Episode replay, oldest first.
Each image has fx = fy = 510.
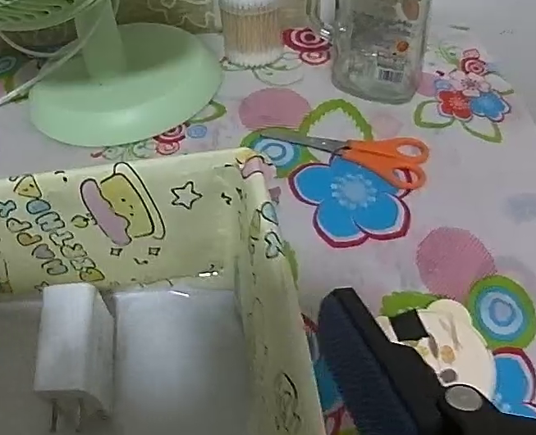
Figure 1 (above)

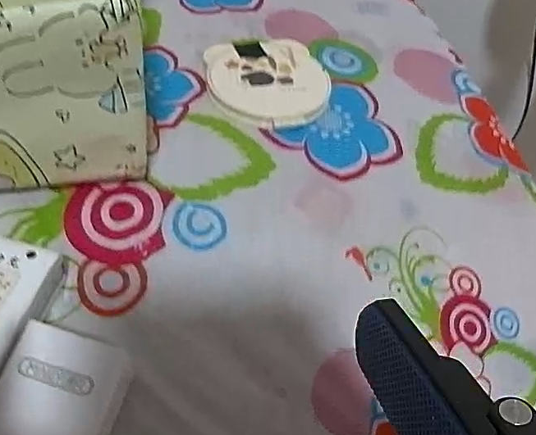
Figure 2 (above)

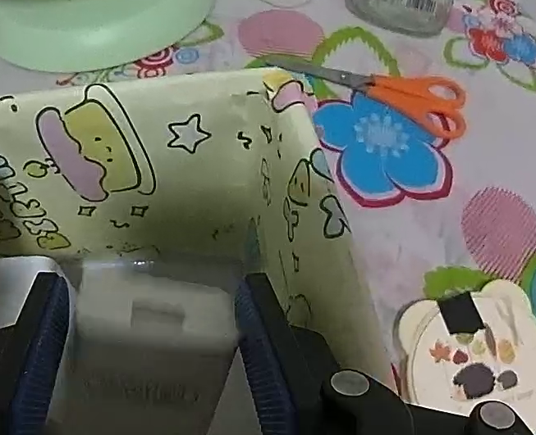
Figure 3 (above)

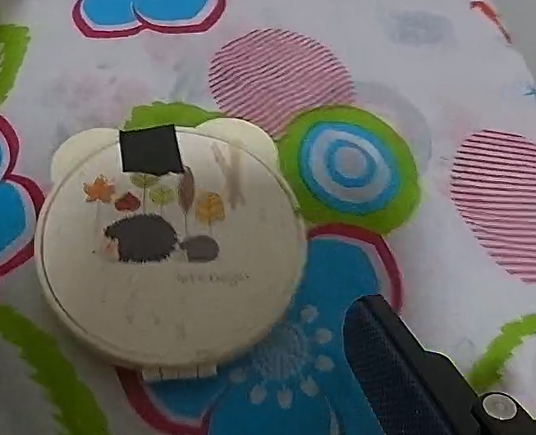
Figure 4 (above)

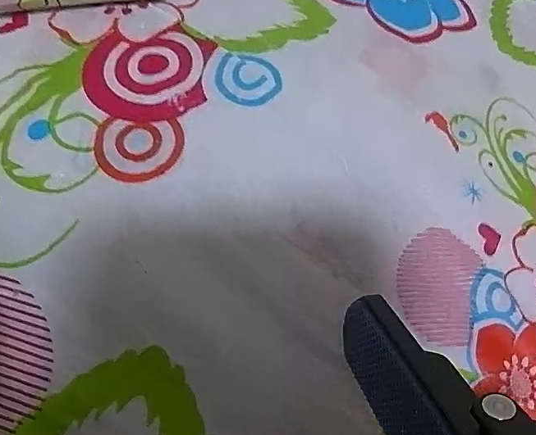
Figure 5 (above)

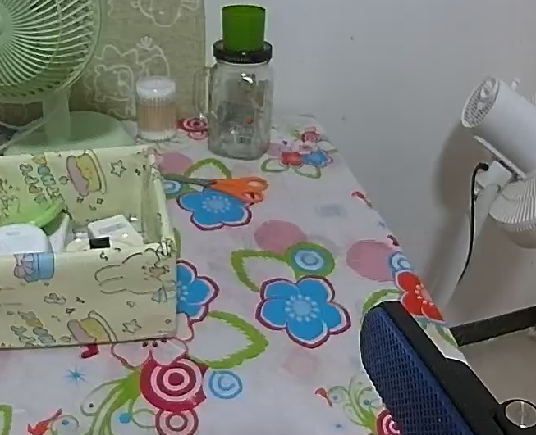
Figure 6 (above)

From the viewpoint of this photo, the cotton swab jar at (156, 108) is 64.9 centimetres away.
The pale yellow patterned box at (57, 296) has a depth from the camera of 33.2 centimetres.
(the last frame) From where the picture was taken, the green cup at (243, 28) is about 55.8 centimetres away.
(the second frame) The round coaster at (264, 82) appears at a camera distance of 28.7 centimetres.
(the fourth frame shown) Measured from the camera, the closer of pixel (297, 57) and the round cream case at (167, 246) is the round cream case at (167, 246).
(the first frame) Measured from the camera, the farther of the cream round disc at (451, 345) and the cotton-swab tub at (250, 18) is the cotton-swab tub.
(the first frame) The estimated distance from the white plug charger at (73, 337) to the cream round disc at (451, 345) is 19.2 centimetres.
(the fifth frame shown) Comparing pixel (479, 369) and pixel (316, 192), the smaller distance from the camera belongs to pixel (479, 369).
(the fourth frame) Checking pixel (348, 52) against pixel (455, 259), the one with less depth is pixel (455, 259).
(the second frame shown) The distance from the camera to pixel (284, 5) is 36.8 centimetres.
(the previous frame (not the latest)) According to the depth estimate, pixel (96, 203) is 14.8 centimetres from the camera.
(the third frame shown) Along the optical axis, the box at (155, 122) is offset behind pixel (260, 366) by 5.2 centimetres.
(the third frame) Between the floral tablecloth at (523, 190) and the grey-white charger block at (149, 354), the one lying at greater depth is the floral tablecloth.
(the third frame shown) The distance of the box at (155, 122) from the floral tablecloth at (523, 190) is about 21.1 centimetres.
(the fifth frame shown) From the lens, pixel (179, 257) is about 14.2 centimetres away.
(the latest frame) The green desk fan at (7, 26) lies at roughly 41.1 centimetres from the camera.
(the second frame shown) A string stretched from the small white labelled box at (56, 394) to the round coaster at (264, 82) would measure 20.6 centimetres.
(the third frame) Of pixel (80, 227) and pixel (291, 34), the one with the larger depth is pixel (291, 34).
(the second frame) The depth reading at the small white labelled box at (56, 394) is 14.8 centimetres.
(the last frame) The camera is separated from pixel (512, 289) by 129.0 centimetres.
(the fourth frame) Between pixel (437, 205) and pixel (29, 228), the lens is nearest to pixel (29, 228).
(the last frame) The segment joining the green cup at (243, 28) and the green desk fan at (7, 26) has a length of 26.8 centimetres.
